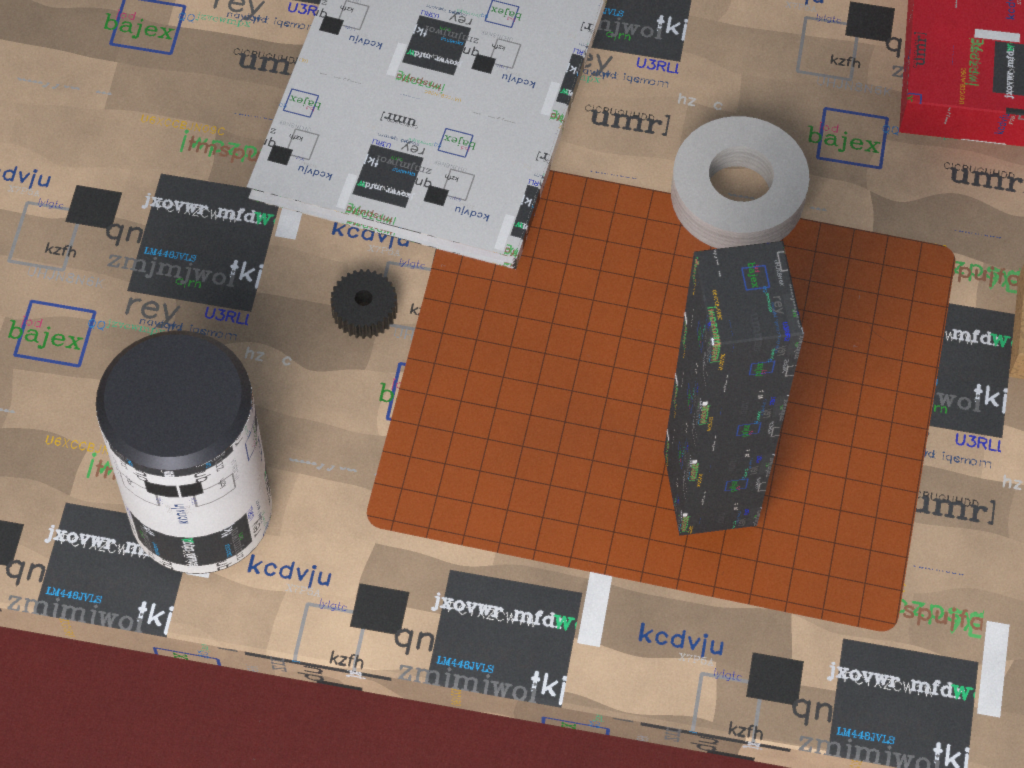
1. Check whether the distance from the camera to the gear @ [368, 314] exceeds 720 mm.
yes
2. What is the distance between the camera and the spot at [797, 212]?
1225 mm
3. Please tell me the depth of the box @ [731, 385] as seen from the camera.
1027 mm
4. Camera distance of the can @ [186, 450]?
1047 mm
